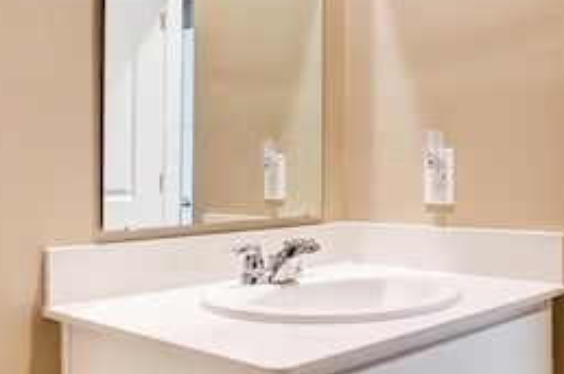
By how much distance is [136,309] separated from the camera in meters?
1.28

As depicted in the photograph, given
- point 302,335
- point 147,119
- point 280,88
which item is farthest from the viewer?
point 280,88

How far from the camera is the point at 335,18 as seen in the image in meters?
1.82

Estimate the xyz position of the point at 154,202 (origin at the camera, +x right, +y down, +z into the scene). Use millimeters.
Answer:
(-249, 27, 1447)

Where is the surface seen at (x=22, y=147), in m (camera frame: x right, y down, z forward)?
(-0.44, -0.07, 1.24)

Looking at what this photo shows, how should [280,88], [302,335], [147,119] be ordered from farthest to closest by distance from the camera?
[280,88], [147,119], [302,335]

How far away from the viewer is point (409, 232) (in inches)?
67.3

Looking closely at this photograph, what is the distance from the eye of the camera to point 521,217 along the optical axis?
1520 millimetres

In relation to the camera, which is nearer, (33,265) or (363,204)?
(33,265)

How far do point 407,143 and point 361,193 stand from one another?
0.18m

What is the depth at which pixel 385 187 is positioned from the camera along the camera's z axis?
177 centimetres

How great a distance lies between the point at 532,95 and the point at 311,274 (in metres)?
0.61

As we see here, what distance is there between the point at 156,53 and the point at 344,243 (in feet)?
2.22

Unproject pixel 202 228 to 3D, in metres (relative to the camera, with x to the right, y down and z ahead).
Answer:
(-0.16, 0.08, 1.54)

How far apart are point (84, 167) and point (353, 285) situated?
0.61m

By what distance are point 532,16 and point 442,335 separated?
2.34ft

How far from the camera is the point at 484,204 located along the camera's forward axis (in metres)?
1.58

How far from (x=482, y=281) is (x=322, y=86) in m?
0.61

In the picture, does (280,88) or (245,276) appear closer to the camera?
(245,276)

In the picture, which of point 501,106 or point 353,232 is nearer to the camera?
point 501,106

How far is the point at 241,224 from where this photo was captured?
1.62m

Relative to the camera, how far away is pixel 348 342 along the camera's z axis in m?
1.04

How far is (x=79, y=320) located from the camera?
1.20 m
